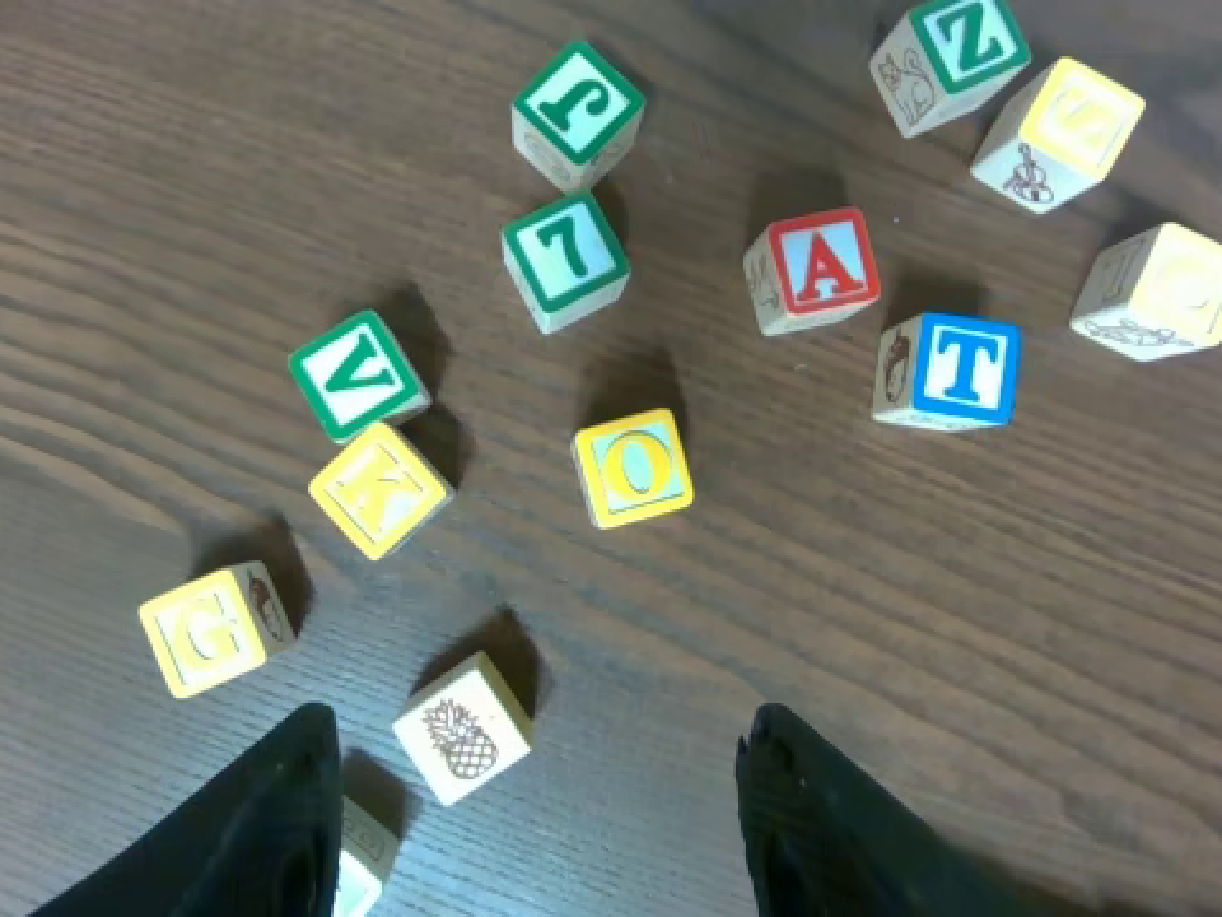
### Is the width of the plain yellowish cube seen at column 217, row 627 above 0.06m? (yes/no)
no

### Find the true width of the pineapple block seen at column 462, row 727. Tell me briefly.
0.033m or so.

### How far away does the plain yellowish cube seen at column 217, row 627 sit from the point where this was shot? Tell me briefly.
Looks like 0.240m.

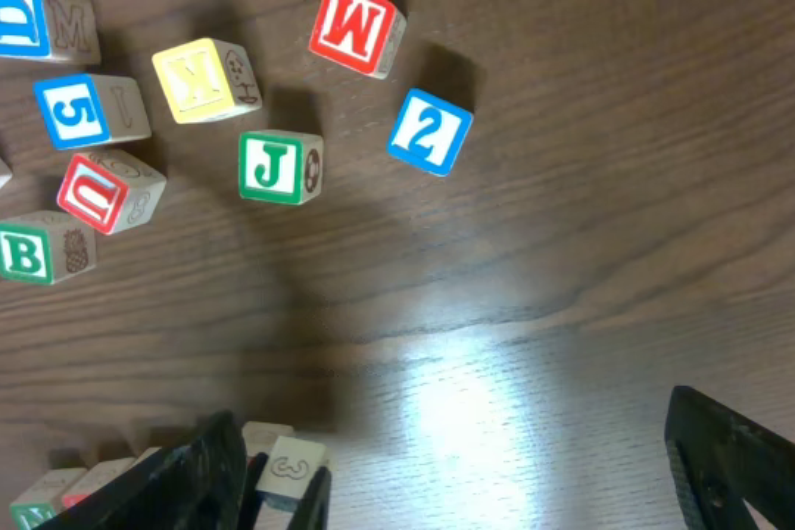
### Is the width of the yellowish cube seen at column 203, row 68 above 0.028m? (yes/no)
yes

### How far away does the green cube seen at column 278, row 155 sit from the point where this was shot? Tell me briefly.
Looks like 0.215m.

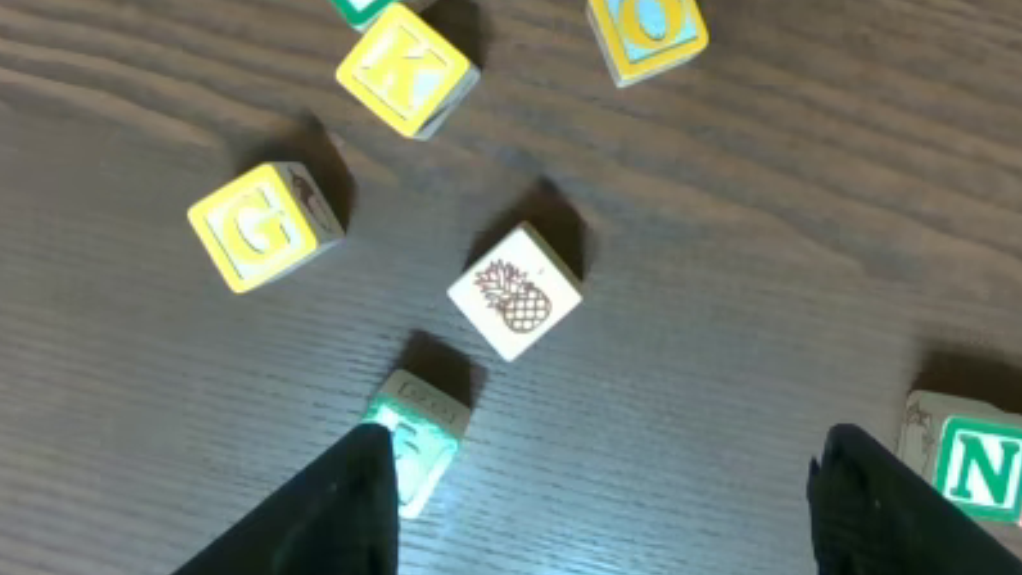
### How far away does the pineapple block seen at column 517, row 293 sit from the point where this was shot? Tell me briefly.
Looks like 0.252m.

